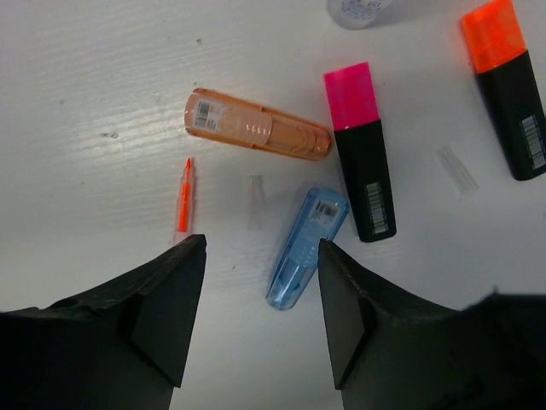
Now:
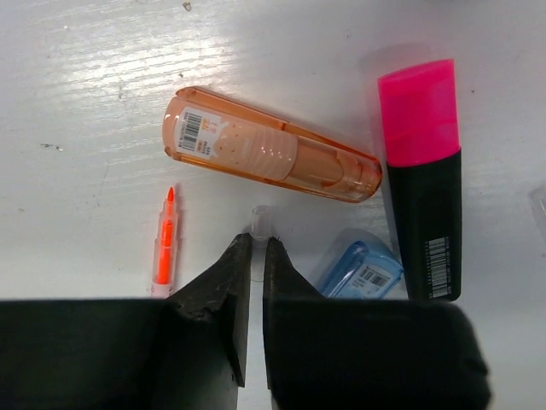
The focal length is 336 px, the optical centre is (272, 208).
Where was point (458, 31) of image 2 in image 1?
[367, 47]
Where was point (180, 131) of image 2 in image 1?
[196, 114]
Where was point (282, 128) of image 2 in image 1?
[262, 110]
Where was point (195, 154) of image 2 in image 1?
[206, 129]
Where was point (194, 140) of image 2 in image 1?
[205, 119]
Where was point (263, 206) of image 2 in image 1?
[252, 170]
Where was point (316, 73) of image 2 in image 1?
[281, 77]
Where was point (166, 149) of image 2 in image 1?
[187, 129]
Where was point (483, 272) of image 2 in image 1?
[417, 214]
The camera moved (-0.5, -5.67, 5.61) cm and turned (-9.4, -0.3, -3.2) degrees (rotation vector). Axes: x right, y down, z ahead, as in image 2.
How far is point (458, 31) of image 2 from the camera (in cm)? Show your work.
In image 1: (367, 47)
Lens distortion: small
Without the rotation = (367, 47) rotated by (9.4, 0.3, 3.2) degrees = (390, -21)
Parallax in x = 390 - 458 = -68 px
Pixels from centre = 390 - 272 = 118 px
Depth = (focal length × move right - pixels from centre × move ahead) / parallax = (336 × (-0.5) - 118 × 5.61) / (-68) = (-168 - 661.98) / (-68) = -829.98 / (-68) = 12.2 cm
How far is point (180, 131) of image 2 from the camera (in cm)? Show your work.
In image 1: (196, 114)
Lens distortion: small
Without the rotation = (196, 114) rotated by (9.4, 0.3, 3.2) degrees = (200, 47)
Parallax in y = 47 - 131 = -84 px
Pixels from centre = 47 - 208 = -161 px
Depth = (focal length × move down - pixels from centre × move ahead) / parallax = (336 × (-5.67) - (-161) × 5.61) / (-84) = (-1905.12 - (-903.21)) / (-84) = -1001.91 / (-84) = 11.9 cm
